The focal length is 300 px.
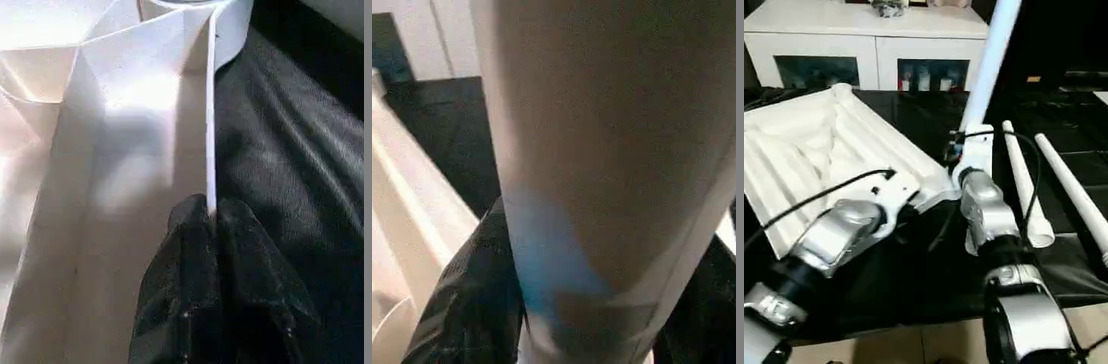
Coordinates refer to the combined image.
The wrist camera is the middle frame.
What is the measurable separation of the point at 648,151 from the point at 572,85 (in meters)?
0.01

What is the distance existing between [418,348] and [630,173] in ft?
0.16

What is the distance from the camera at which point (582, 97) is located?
1.52 inches

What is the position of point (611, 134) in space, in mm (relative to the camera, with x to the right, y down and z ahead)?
(8, -6, 41)

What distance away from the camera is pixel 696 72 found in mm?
35

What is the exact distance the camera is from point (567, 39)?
0.04 m

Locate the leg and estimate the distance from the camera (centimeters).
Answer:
[623, 152], 4.2 centimeters

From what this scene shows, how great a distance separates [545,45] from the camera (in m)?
0.04

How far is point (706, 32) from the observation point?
0.03 meters

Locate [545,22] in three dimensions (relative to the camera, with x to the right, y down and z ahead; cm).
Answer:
(-0.1, -1.9, 3.6)

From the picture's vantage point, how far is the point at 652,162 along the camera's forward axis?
43 mm

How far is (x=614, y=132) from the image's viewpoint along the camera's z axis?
4.0 cm

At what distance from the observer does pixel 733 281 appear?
0.208 feet
